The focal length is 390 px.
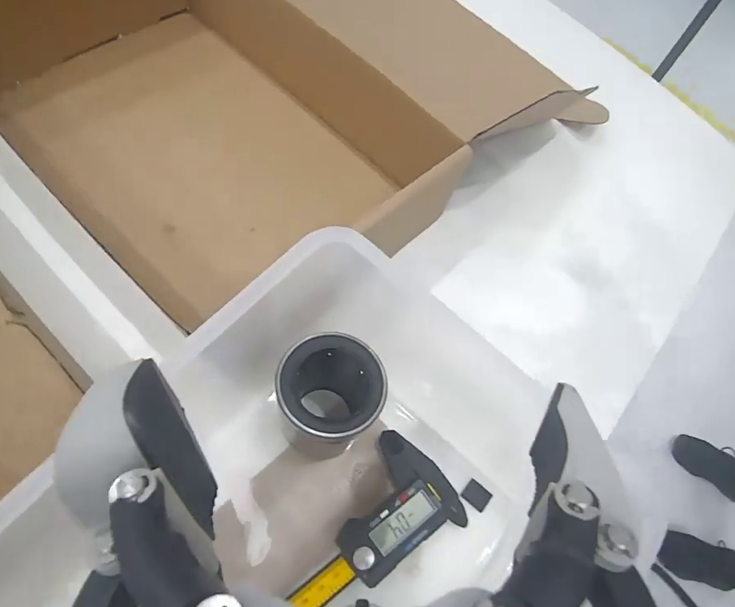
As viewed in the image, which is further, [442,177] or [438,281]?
[438,281]

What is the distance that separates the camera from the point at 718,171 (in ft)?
1.454

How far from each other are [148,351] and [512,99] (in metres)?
0.392

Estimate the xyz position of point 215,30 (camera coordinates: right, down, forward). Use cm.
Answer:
(-13.9, -24.9, 37.9)

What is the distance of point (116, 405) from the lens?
9.0cm

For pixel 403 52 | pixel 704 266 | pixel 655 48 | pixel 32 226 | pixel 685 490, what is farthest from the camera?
pixel 655 48

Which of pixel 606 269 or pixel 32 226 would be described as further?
pixel 606 269

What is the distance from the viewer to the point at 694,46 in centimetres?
229.5

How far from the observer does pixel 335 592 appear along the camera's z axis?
181 mm

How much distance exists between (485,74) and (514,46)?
87mm

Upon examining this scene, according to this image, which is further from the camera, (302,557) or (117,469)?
(302,557)

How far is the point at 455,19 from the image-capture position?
46.1 centimetres

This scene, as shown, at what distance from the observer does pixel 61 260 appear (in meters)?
0.252

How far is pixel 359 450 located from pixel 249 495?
0.226 feet

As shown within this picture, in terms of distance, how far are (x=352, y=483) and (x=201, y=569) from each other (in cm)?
16.3

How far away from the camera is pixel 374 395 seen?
0.174 metres

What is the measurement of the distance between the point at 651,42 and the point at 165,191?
9.700ft

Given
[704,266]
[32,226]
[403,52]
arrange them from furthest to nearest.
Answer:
1. [704,266]
2. [403,52]
3. [32,226]

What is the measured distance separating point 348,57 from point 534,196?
0.190 metres

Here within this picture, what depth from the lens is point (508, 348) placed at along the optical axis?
0.284 meters

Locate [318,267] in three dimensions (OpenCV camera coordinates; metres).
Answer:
(-0.022, -0.016, 0.185)

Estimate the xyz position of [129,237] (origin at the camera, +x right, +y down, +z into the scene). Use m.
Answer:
(-0.164, -0.046, 0.268)

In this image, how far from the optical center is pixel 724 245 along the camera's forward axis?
154.2 centimetres
